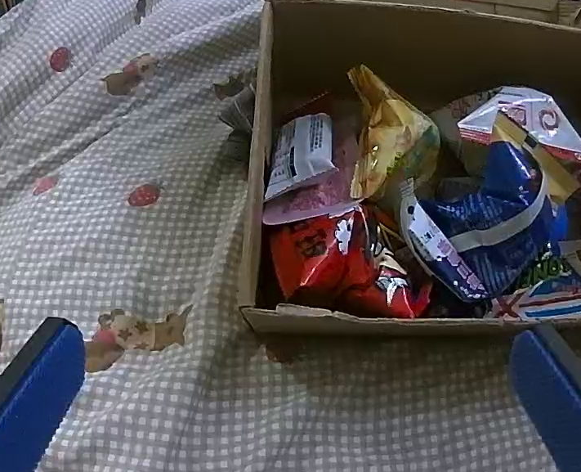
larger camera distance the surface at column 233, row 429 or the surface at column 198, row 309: surface at column 198, row 309
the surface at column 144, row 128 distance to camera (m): 0.405
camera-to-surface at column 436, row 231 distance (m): 0.266
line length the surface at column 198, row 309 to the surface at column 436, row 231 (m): 0.144
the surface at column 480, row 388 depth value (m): 0.274
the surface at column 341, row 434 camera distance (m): 0.258
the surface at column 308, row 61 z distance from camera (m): 0.325
